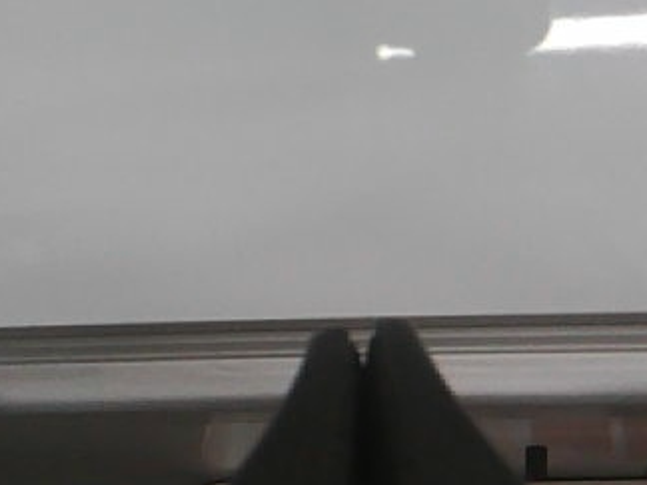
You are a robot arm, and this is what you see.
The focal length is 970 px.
(1) How far does the TCP still need to travel forward to reach the level of the rail near (22, 366) (centimetres)? Roughly is fine. Just the number.
Solution: 10
(2) Left of the end effector or right of it, where's the rail near (22, 366)?
Solution: left
